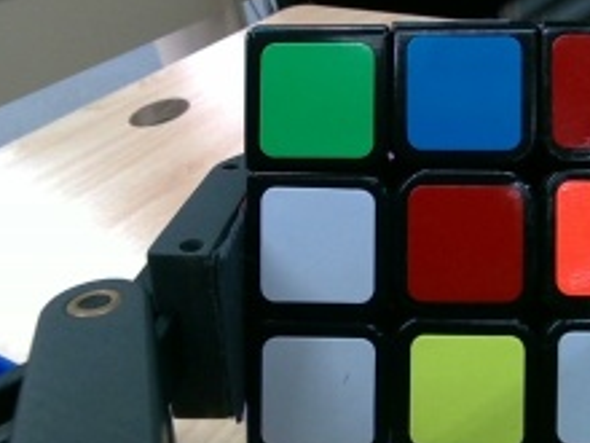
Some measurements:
What's the camera depth reading for pixel column 258, row 240? 8.4 cm.
Depth to pixel column 465, row 108, please. 7.7 cm.
Camera distance of pixel column 30, row 240? 37.6 cm.
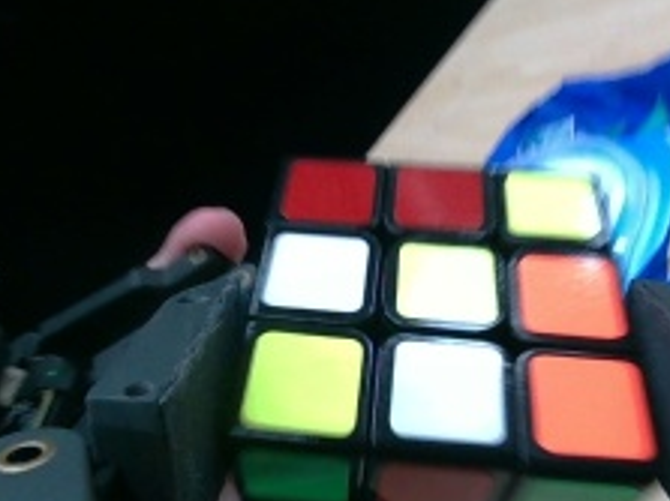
What's the camera depth reading for pixel column 97, row 214? 95.8 cm.
Depth to pixel column 476, row 457, please. 7.6 cm.
Camera distance of pixel column 542, row 211? 10.2 cm.
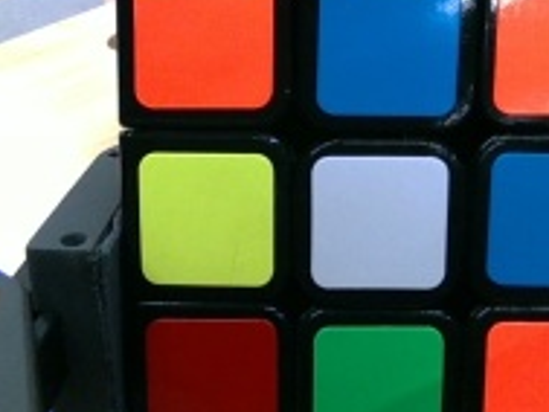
What's the camera depth reading for pixel column 196, row 343? 7.7 cm.
Depth to pixel column 262, row 349, please. 7.6 cm.
Camera distance of pixel column 239, row 85? 7.1 cm.
